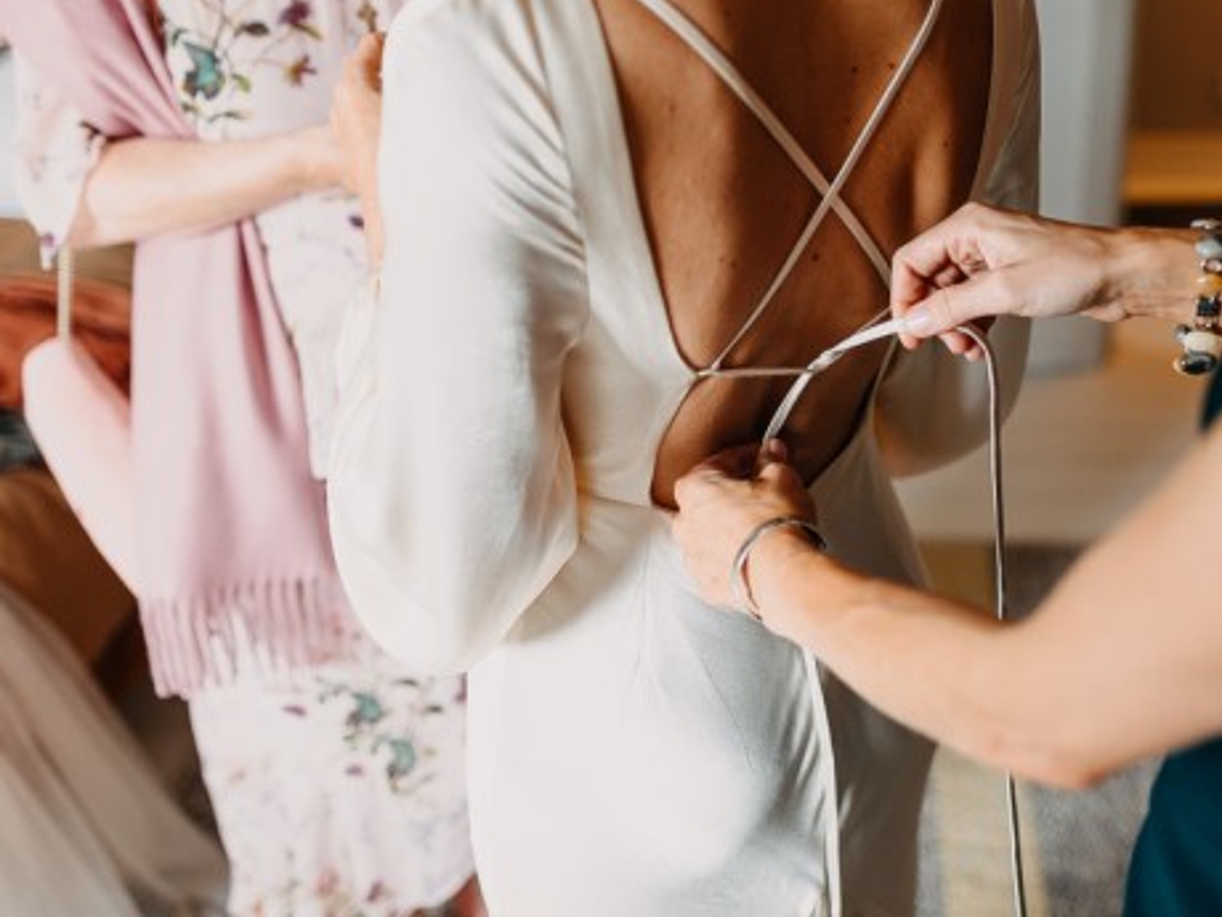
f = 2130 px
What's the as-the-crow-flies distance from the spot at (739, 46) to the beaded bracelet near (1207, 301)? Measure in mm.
It's about 290 mm.
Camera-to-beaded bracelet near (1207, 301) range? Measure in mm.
Approximately 1041 mm.
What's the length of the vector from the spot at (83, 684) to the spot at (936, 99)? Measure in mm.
Estimated: 662 mm.
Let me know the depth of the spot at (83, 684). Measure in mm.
1285 mm.
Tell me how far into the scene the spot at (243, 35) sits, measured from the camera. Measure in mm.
Roughly 1136 mm.
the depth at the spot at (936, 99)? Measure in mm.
Somewhere near 971 mm.
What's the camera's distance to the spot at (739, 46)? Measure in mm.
Around 887 mm.
